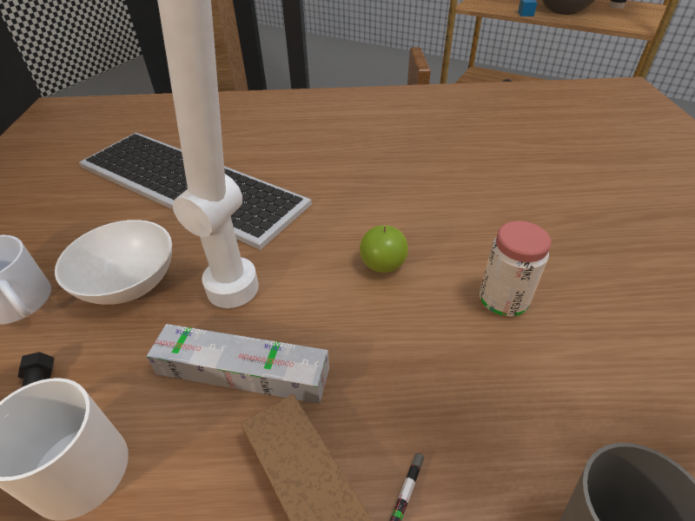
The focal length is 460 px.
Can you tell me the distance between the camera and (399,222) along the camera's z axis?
0.720 meters

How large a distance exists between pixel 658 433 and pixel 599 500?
0.128 meters

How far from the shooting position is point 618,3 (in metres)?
1.324

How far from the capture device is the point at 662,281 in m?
0.620

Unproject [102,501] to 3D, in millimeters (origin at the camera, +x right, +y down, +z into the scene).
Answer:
(-230, 227, 431)

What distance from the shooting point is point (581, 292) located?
1.998 ft

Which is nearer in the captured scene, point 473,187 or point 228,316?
point 228,316

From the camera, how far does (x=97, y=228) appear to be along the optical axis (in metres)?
0.641

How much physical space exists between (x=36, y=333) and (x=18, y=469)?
20.0 cm

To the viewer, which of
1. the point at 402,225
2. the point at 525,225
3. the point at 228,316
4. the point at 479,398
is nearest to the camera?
the point at 479,398

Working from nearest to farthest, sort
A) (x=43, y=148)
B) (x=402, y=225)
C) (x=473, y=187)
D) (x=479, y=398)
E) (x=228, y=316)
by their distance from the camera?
1. (x=479, y=398)
2. (x=228, y=316)
3. (x=402, y=225)
4. (x=473, y=187)
5. (x=43, y=148)

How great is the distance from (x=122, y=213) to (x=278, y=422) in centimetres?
48.7

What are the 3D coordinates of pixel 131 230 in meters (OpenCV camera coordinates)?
(-0.311, -0.043, 0.658)

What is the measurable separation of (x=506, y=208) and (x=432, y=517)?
0.488m

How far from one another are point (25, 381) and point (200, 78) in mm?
380

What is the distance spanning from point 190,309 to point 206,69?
1.054ft

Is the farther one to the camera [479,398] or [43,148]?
[43,148]

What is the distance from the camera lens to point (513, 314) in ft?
1.878

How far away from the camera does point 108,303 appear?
0.572 m

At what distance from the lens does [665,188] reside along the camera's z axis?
30.36 inches

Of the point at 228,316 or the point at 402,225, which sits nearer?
the point at 228,316

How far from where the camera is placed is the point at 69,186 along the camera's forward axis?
81.0 cm

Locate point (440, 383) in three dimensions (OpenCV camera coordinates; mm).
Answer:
(104, 138, 515)
